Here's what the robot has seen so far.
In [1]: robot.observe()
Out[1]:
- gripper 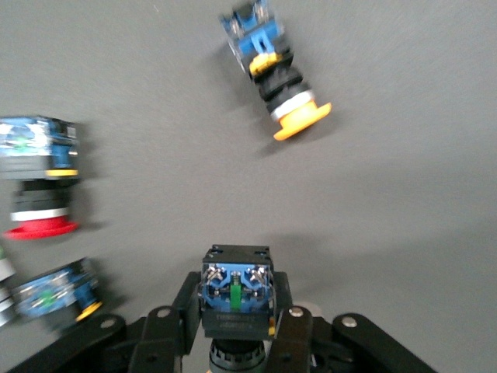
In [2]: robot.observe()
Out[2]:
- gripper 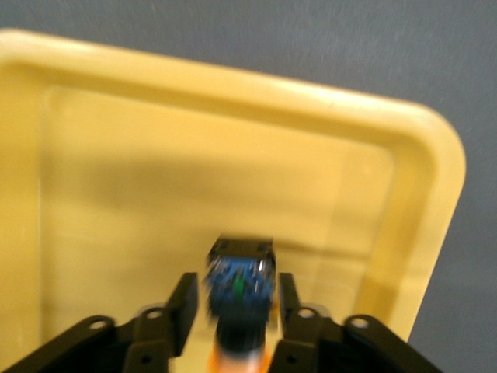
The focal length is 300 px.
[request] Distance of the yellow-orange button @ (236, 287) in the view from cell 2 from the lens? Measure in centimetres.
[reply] 13.8 cm
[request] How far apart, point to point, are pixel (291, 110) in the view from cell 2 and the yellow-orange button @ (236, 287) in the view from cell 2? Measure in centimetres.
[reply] 9.1 cm
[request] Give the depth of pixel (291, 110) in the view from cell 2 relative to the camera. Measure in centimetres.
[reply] 15.5 cm
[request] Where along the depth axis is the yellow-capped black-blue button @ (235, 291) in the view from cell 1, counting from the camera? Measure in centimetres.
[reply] 13.5 cm
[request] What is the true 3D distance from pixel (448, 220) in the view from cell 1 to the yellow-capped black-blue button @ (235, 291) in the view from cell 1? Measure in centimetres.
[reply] 16.1 cm
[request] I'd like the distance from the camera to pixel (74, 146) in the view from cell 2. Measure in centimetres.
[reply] 18.4 cm
